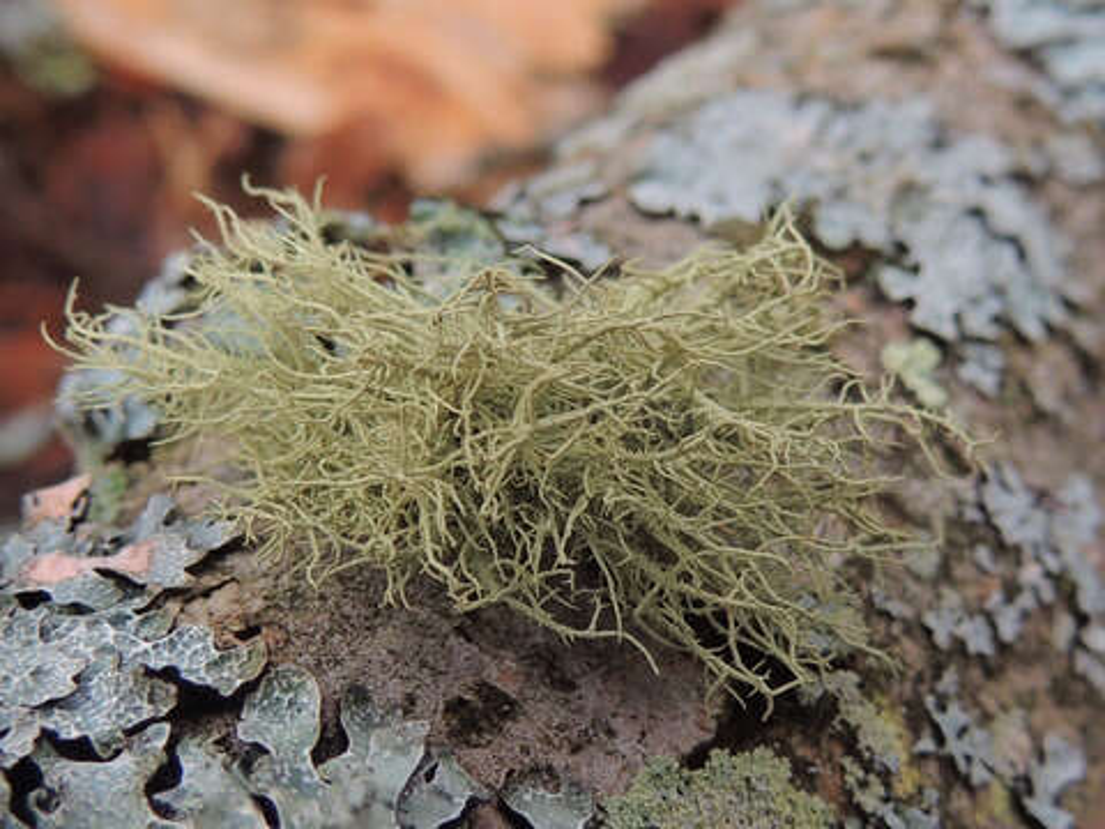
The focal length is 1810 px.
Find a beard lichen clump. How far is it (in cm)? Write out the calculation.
Pixel: (537, 436)
Edge pixels: (74, 325), (903, 540)
Apparent size = sqrt((903 - 74)**2 + (540 - 325)**2) = 856 px
Actual size ~ 5.9 cm
Depth = focal length * actual size / apparent size = 1810 * 5.9 / 856 = 12.5 cm
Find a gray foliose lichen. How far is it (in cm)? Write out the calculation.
Pixel: (873, 201)
Edge pixels: (666, 127), (1062, 275)
Apparent size = sqrt((1062 - 666)**2 + (275 - 127)**2) = 423 px
Actual size ~ 3.9 cm
Depth = focal length * actual size / apparent size = 1810 * 3.9 / 423 = 16.7 cm
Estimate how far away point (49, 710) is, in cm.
11.4
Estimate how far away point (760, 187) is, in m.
0.165
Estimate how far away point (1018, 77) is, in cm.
18.0
